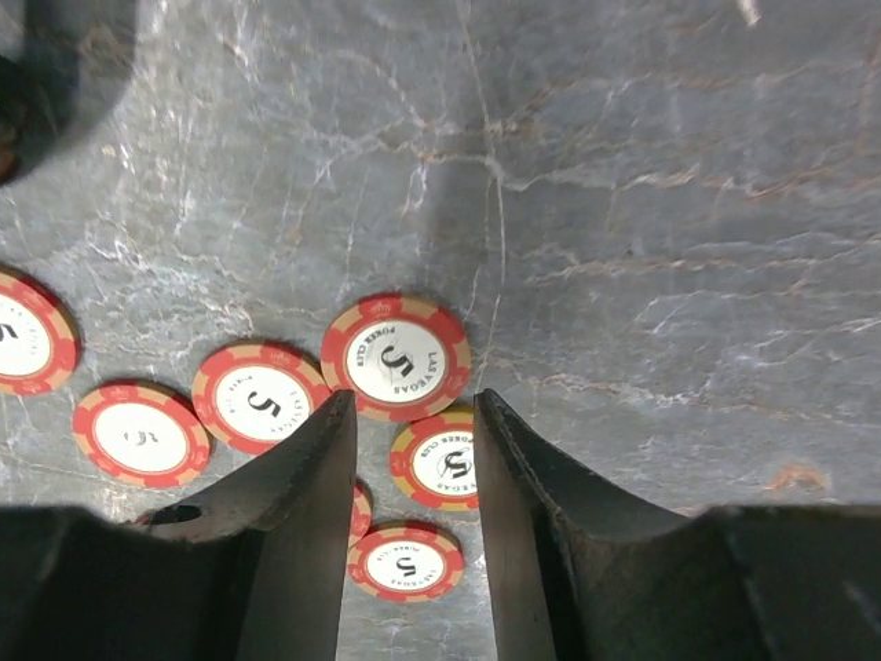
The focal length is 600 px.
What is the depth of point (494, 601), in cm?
11.0
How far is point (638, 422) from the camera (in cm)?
17.1
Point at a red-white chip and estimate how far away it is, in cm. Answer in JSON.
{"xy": [142, 437], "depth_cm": 17.4}
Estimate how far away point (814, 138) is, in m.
0.13
